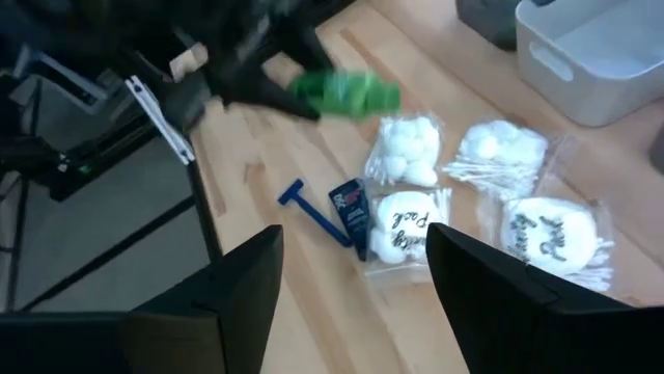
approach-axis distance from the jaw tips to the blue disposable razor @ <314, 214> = 27 cm
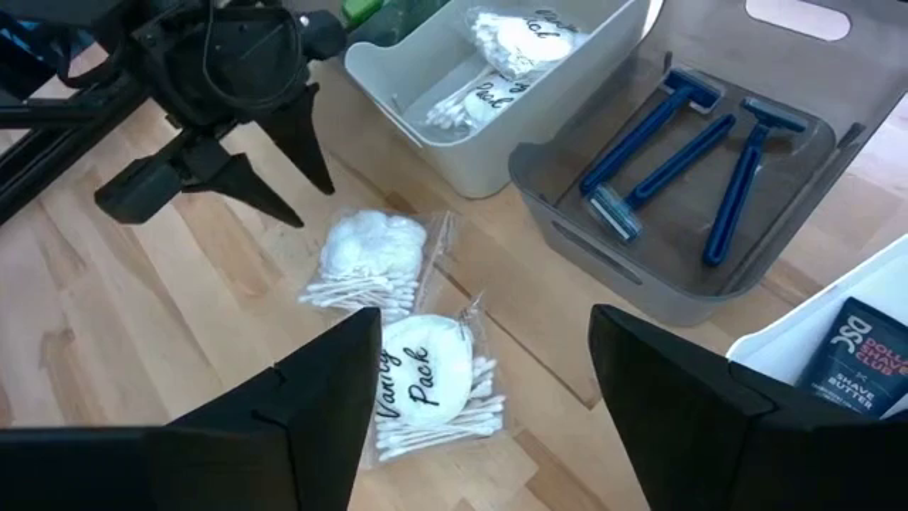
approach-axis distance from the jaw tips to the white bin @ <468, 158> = 20 cm
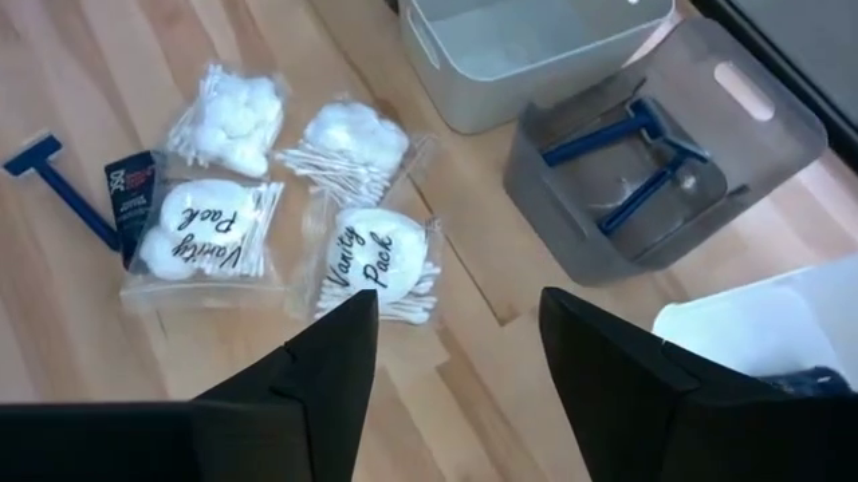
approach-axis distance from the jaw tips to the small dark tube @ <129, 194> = 22 cm
